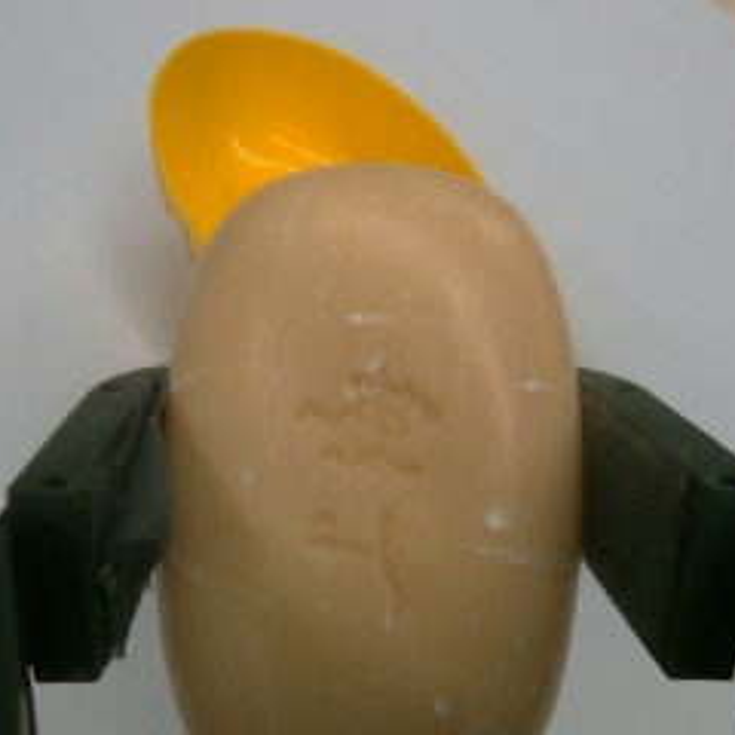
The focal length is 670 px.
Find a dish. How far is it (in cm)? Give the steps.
Position in the image: (295, 130)
Endpoints: (155, 153), (405, 92)
Apparent size = sqrt((405 - 155)^2 + (153 - 92)^2) = 257 px
True size: about 8.0 cm
Distance from the camera = focal length * true size / apparent size = 670 * 8.0 / 257 = 20.9 cm
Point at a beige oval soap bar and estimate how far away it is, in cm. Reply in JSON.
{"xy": [381, 460], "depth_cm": 7.9}
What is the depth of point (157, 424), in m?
0.088
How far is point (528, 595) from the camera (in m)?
0.080
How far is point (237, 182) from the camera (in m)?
0.213
